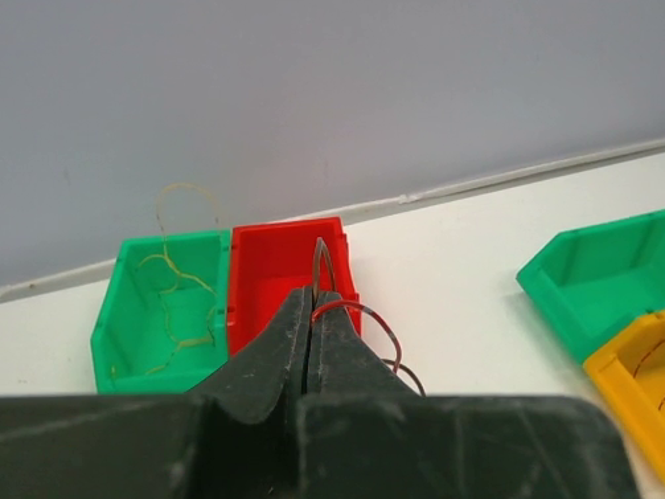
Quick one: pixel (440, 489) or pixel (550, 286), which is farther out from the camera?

pixel (550, 286)

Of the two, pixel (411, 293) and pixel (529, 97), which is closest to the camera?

pixel (411, 293)

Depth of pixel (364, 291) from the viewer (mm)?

591

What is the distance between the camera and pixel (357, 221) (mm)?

699

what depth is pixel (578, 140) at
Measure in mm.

766

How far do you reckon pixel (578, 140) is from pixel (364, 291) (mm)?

430

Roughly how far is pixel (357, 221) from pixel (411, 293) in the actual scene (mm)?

153

